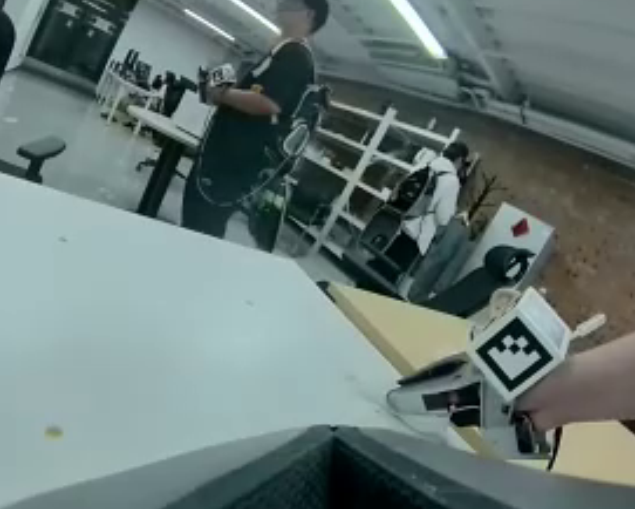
1. Farther one, the surface at (5, 376) or the surface at (113, 275)? Reply in plain English.
Checking the surface at (5, 376) against the surface at (113, 275), the farther from the camera turns out to be the surface at (113, 275).
2. Need to know the nearer one: the surface at (537, 113) or the surface at (195, 287). Reply in plain English.
Of the surface at (537, 113) and the surface at (195, 287), the shallower in depth is the surface at (195, 287).
3. What's the depth of the surface at (514, 282) in this frame? Reply in plain English.
The camera's distance to the surface at (514, 282) comes out to 1.36 m.
4. Under 0.84 m from the camera, the surface at (481, 310)?
Nope
5. What distance is the surface at (134, 52) from the camera at? Reply in plain English.
The camera sees the surface at (134, 52) at a depth of 4.87 m.
6. Not the pixel distance, the real one: how far is the surface at (113, 275) from the surface at (514, 282)? Reply in plain English.
distance from the surface at (113, 275) to the surface at (514, 282) is roughly 1.45 m
